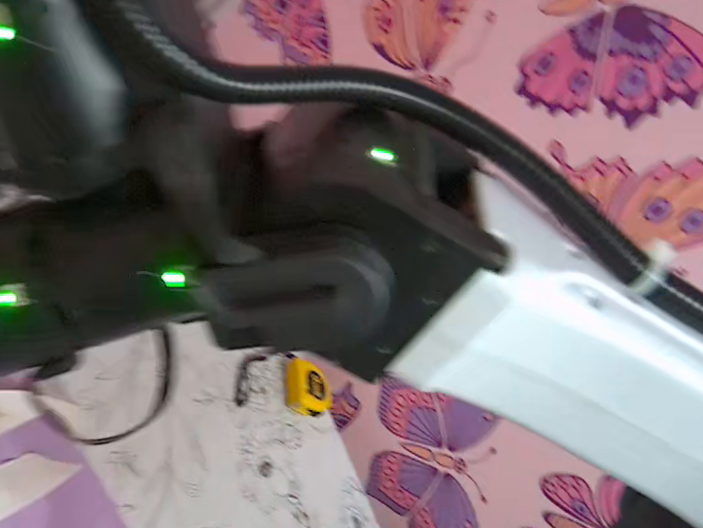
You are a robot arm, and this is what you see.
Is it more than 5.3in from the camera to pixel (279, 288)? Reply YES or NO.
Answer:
YES
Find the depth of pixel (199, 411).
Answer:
Approximately 22.3in
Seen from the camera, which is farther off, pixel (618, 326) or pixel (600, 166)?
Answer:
Pixel (600, 166)
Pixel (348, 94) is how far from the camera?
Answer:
Approximately 8.3in
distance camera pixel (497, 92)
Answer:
Approximately 29.7in
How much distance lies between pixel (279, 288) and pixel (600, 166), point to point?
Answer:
Approximately 23.7in
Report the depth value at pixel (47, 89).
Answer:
Approximately 6.7in
